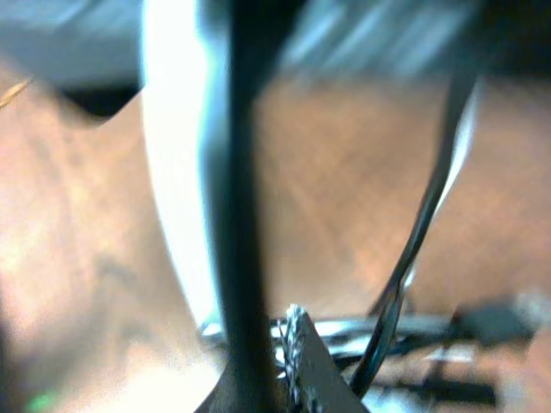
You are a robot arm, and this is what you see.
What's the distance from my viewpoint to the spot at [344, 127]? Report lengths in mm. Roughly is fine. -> 372 mm.
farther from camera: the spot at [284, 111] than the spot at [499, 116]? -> yes
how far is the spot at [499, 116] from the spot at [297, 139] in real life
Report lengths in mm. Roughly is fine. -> They're about 183 mm apart.
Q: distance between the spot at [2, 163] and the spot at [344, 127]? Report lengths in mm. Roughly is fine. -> Around 571 mm.
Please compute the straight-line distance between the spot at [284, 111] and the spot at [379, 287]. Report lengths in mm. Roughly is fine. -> 215 mm
